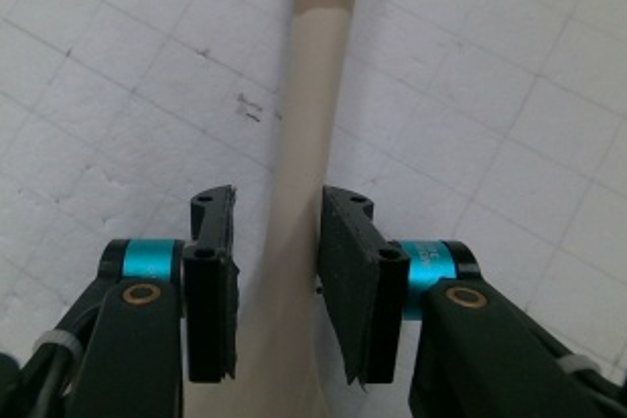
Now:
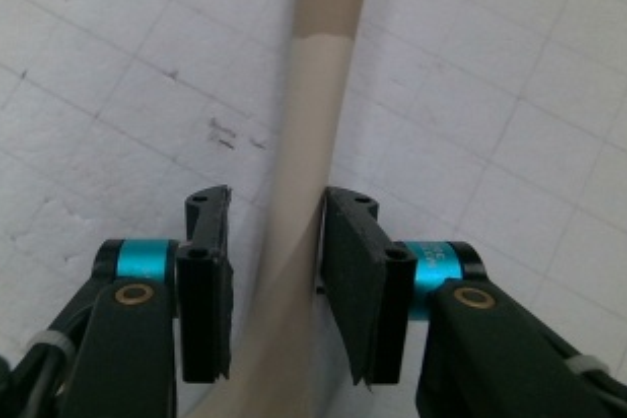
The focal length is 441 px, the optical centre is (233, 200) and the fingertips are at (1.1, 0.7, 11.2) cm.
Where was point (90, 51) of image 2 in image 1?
[128, 31]
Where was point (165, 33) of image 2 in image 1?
[198, 14]
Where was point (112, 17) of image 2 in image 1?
out of view
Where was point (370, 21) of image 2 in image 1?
[393, 2]
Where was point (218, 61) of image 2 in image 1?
[246, 41]
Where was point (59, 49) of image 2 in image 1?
[101, 30]
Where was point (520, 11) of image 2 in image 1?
out of view
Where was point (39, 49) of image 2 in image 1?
[83, 30]
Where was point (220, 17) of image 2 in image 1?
out of view
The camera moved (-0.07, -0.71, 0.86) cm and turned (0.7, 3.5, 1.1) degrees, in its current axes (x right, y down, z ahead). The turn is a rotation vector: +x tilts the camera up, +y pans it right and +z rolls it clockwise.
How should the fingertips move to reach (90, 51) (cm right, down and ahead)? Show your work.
Same point in image 1: (128, 31)
Lens distortion: small
With the camera's turn undone = (128, 31) rotated by (-0.7, -3.5, -1.1) degrees = (96, 37)
Parallax in y = 37 - 51 = -14 px
Pixels from centre = 37 - 200 = -163 px
Depth = (focal length · move down - pixels from centre · move ahead) / parallax = (441 · (-0.71) - (-163) · 0.86) / (-14) = (-313.11 - (-140.18)) / (-14) = -172.93 / (-14) = 12.4 cm
Right of the camera = (x - centre x) · depth / focal length = (90 - 233) · 12.4 / 441 = -4.0 cm
Down from the camera = (y - centre y) · depth / focal length = (51 - 200) · 12.4 / 441 = -4.2 cm
From the fingertips = (right, down, depth) - fingertips = (-4.0, -4.2, 12.4) - (1.1, 0.7, 11.2) = (-5.1, -4.9, 1.2) cm
Between the fingers? no
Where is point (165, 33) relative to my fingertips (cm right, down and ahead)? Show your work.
Same point in image 1: (198, 14)
Lens distortion: small
With the camera's turn undone = (198, 14) rotated by (-0.7, -3.5, -1.1) degrees = (167, 20)
Parallax in y = 20 - 33 = -13 px
Pixels from centre = 20 - 200 = -180 px
Depth = (focal length · move down - pixels from centre · move ahead) / parallax = (441 · (-0.71) - (-180) · 0.86) / (-13) = (-313.11 - (-154.8)) / (-13) = -158.31 / (-13) = 12.2 cm
Right of the camera = (x - centre x) · depth / focal length = (165 - 233) · 12.2 / 441 = -1.9 cm
Down from the camera = (y - centre y) · depth / focal length = (33 - 200) · 12.2 / 441 = -4.6 cm
From the fingertips = (right, down, depth) - fingertips = (-1.9, -4.6, 12.2) - (1.1, 0.7, 11.2) = (-3.0, -5.3, 1.0) cm
Between the fingers? no
